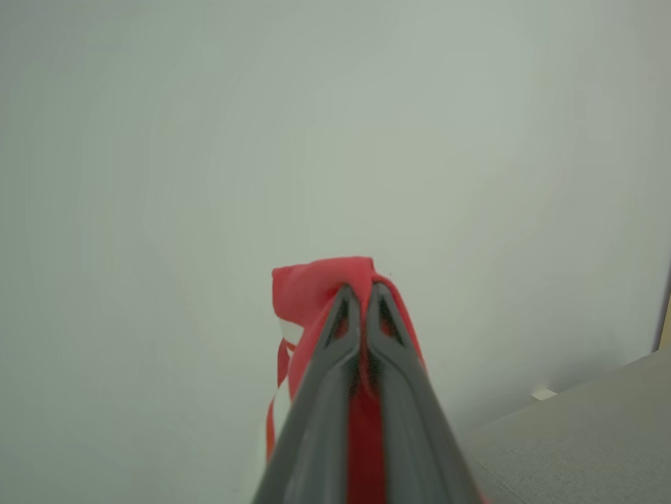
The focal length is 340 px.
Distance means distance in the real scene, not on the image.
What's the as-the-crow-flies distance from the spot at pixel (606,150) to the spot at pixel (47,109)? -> 130.0 centimetres
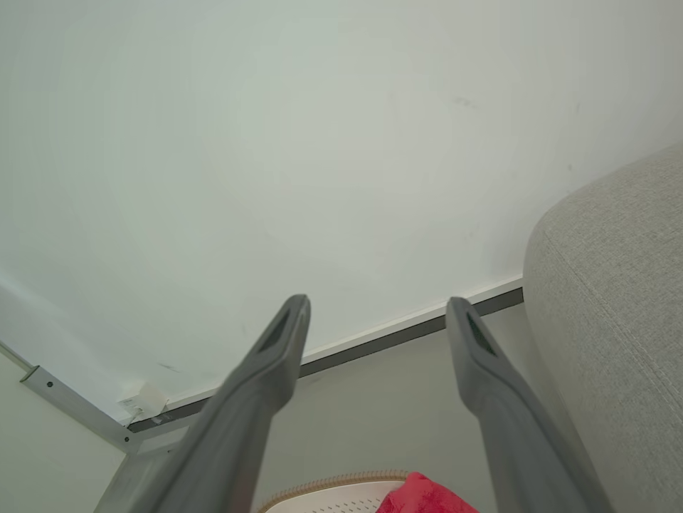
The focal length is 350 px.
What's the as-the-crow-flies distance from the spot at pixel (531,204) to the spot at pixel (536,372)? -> 30.8 centimetres
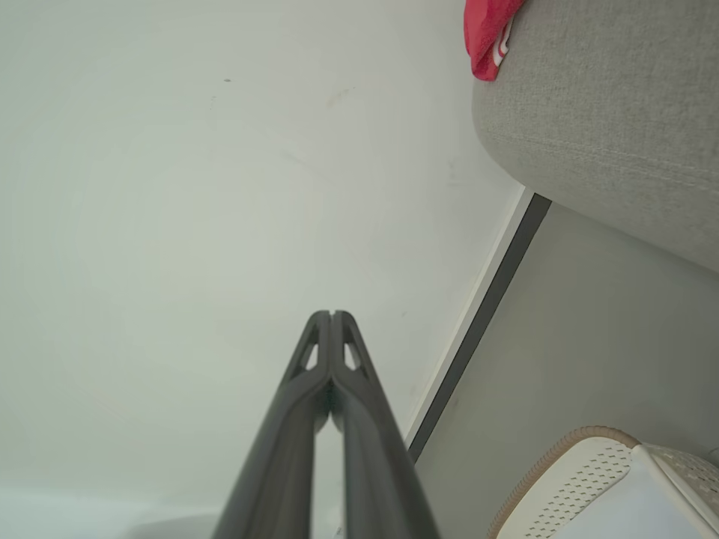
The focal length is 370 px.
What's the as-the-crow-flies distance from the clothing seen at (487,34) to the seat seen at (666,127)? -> 17.2 centimetres
